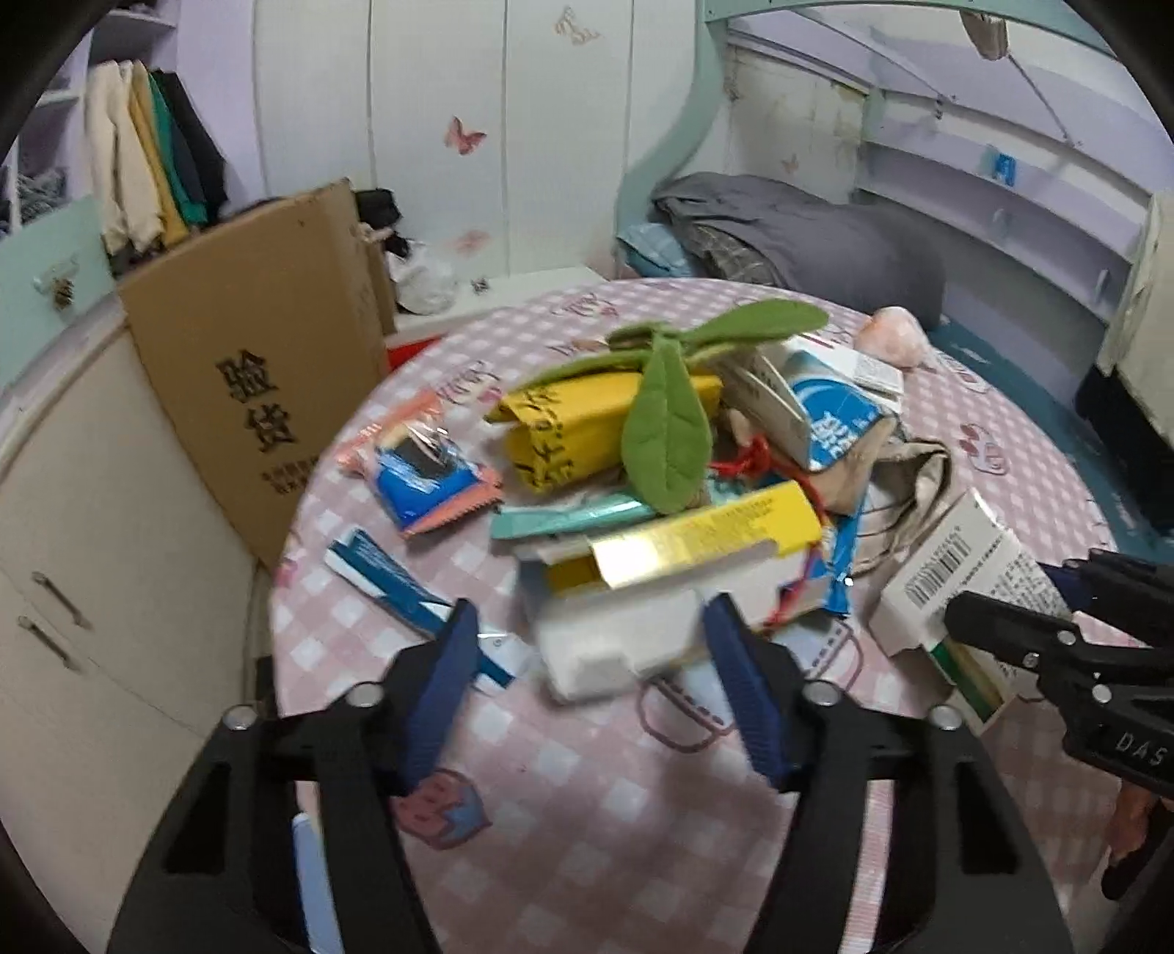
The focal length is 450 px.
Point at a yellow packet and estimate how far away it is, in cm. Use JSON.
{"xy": [580, 426], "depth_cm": 16.8}
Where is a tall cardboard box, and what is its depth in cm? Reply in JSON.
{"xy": [257, 368], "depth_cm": 61.4}
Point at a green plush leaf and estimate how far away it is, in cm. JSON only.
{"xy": [668, 434], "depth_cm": 16.6}
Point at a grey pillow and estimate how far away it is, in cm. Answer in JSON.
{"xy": [808, 243], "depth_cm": 90.7}
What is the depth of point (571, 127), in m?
1.060
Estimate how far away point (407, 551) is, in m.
0.174
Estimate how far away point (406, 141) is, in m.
0.932
